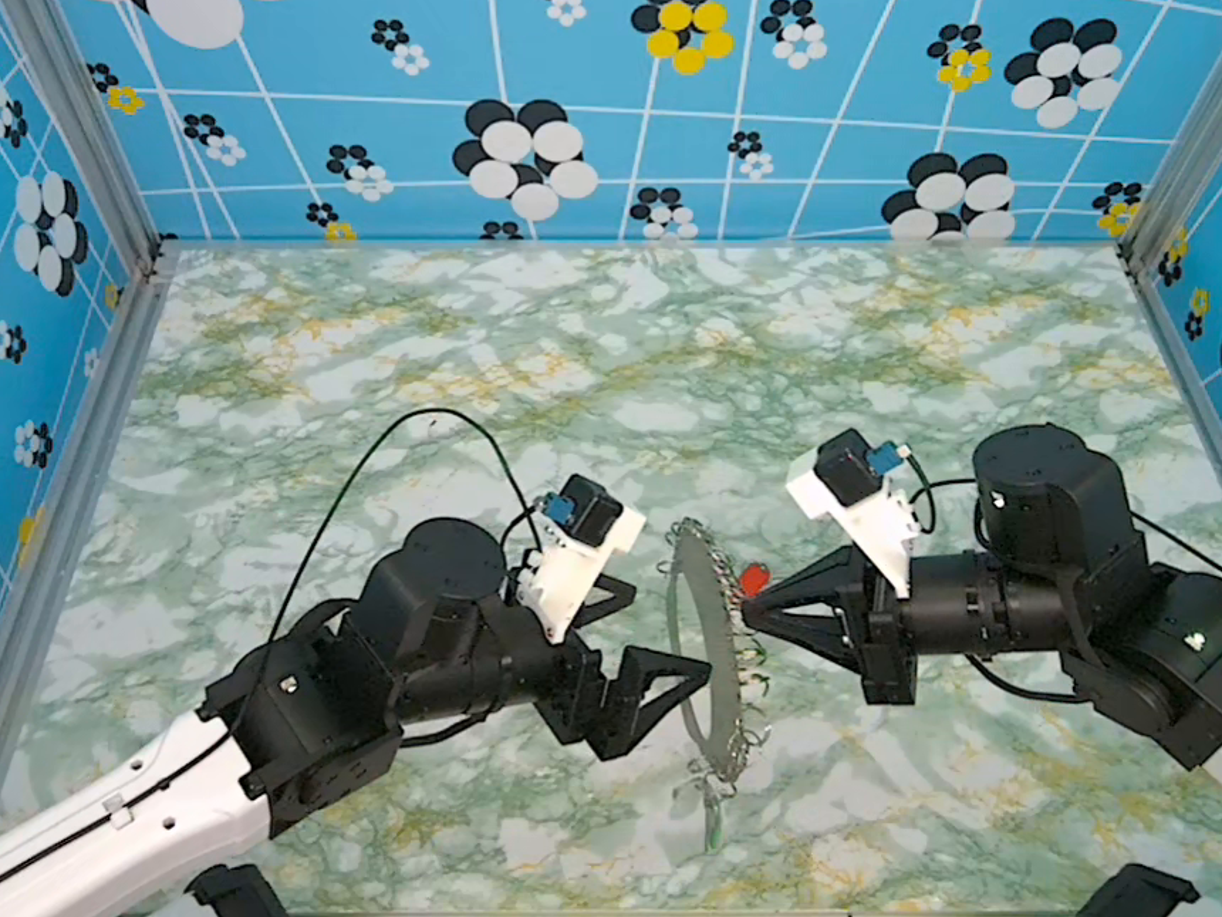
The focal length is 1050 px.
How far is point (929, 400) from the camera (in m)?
1.085
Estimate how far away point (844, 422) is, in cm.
107.3
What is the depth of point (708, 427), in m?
1.067
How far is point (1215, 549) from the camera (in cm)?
97.7
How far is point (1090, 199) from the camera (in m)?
1.202
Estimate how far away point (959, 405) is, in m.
1.083
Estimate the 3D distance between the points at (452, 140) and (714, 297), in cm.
34.2
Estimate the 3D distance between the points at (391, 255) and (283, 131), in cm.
18.2
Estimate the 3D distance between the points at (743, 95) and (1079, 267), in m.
0.446
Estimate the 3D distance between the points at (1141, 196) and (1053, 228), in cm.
9.8
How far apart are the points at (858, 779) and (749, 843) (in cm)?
10.6
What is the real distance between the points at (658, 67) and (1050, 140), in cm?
44.1
